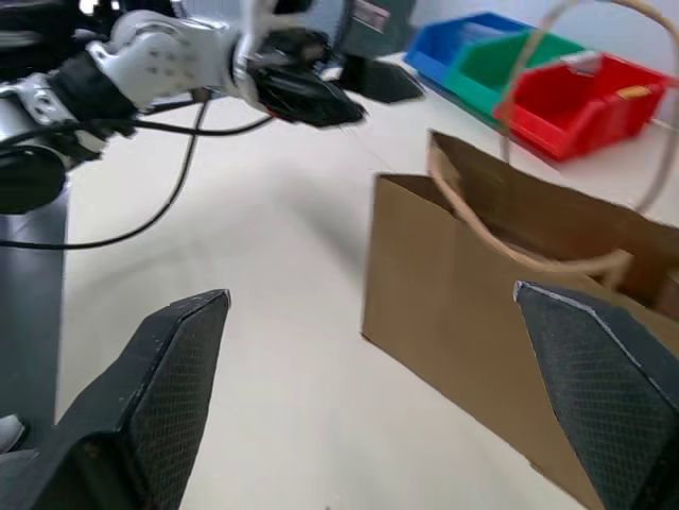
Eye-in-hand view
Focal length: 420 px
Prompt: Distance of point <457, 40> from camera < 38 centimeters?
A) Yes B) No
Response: B)

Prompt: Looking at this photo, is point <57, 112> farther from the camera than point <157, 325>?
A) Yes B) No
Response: A)

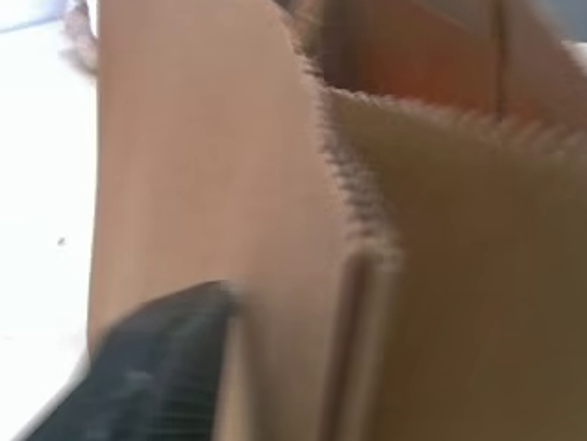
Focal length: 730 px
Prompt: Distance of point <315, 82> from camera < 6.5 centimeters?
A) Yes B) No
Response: B)

